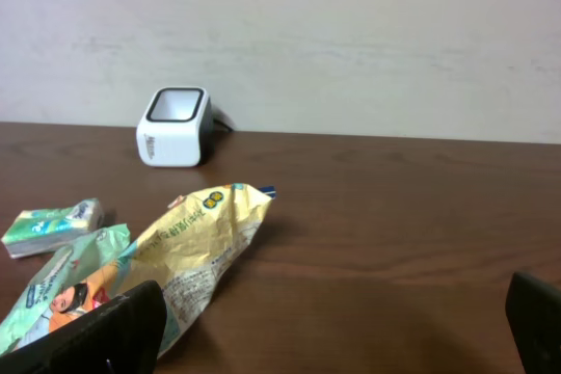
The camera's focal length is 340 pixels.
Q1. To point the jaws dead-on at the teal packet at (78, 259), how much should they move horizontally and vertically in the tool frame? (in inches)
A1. It's 8.1 inches left and 3.8 inches down.

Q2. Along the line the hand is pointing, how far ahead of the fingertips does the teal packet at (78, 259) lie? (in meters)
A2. 0.150 meters.

